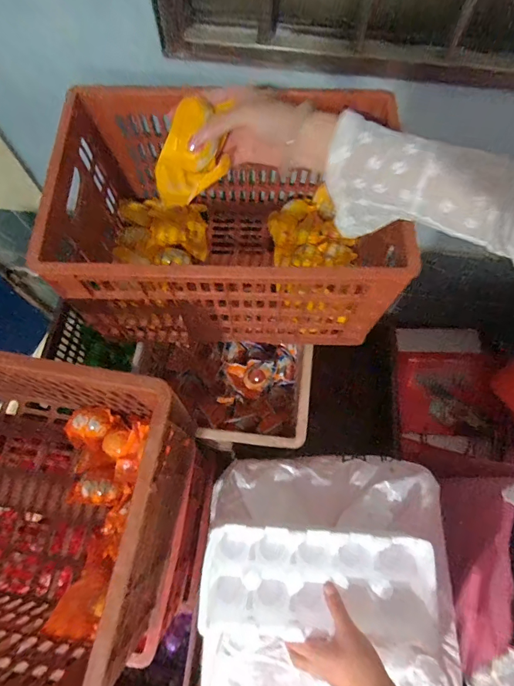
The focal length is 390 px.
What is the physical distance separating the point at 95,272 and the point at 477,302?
0.984 m

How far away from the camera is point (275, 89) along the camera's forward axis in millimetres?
579

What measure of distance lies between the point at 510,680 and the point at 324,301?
1.356 feet

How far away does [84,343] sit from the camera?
102.3 cm

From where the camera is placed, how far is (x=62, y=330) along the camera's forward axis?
98.0 centimetres

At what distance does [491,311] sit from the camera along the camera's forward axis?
1068 mm

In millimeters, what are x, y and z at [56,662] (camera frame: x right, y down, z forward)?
(-209, 332, 408)

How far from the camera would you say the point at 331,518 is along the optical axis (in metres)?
0.564

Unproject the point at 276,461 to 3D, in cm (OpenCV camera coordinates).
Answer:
(3.0, 18.3, 60.3)

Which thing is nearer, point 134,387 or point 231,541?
point 134,387

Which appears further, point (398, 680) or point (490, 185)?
point (398, 680)

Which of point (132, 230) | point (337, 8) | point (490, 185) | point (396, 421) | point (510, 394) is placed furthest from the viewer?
point (396, 421)

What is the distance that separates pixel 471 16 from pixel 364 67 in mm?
159

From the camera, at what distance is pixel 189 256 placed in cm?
71.1

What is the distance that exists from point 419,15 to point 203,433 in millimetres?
665

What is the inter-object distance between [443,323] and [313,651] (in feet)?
3.210

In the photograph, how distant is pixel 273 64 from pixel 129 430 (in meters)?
0.562

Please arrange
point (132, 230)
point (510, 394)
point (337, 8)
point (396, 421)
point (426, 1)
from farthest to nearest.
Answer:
point (396, 421), point (510, 394), point (132, 230), point (337, 8), point (426, 1)

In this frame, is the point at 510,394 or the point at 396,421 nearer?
the point at 510,394

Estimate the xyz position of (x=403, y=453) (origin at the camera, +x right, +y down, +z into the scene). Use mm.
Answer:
(418, 316, 1118)

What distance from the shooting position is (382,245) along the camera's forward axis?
65.8 cm

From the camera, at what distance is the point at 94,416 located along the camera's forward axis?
587 millimetres

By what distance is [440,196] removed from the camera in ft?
1.245
